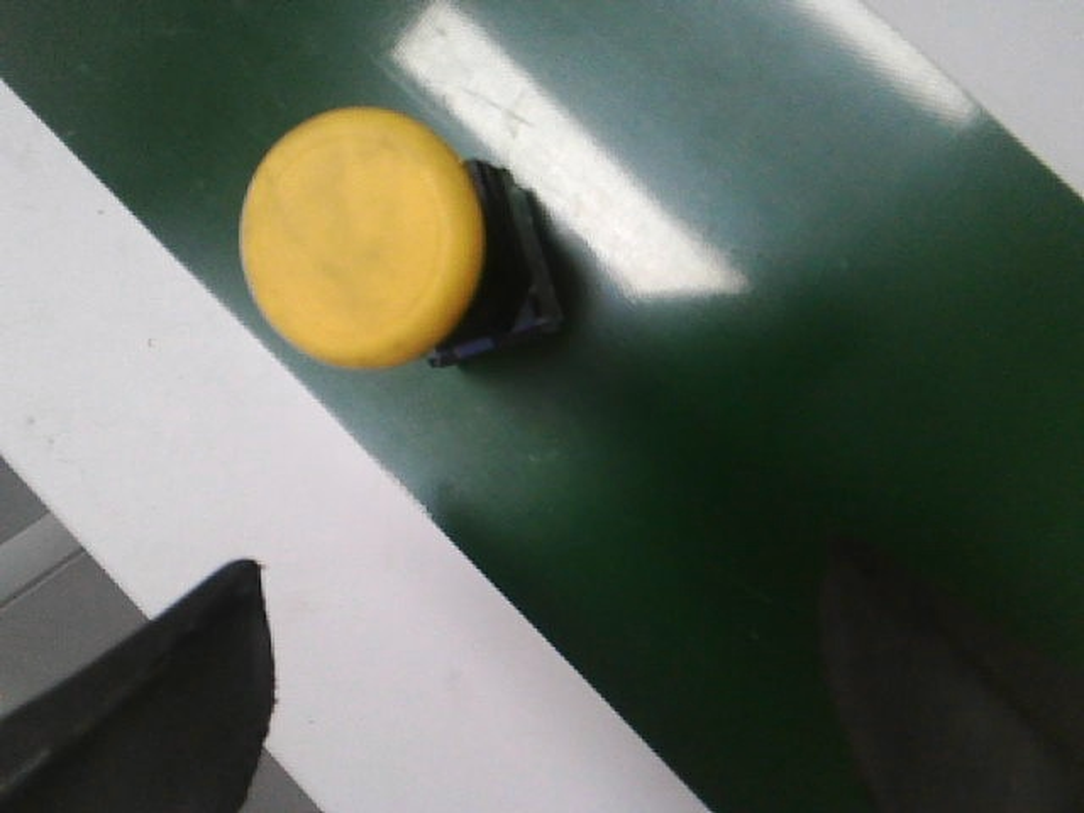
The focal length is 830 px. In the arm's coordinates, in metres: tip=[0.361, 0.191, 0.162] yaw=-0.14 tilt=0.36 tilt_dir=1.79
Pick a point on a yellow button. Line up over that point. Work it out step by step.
Yellow button: pixel (363, 236)
Spot straight below the gripper: (599, 515)
Error right in the image ≈ -0.029 m
Error up in the image ≈ 0.055 m
Image right, in the arm's axes = (cos(yaw), sin(yaw)) = (cos(-0.14), sin(-0.14)) = (0.990, -0.140)
Image up, in the arm's axes = (-sin(yaw), cos(yaw)) = (0.140, 0.990)
Move = error right * image right + error up * image up = -0.029 * (0.990, -0.140) + 0.055 * (0.140, 0.990) = (-0.021, 0.059) m
Goal = tip + move = (0.361, 0.191) + (-0.021, 0.059) = (0.340, 0.250) m
Length of the move = sqrt((-0.021)^2 + 0.059^2) = 0.063 m
Lined up before moving (within 0.02 m)? 0.063 >= 0.02, so no
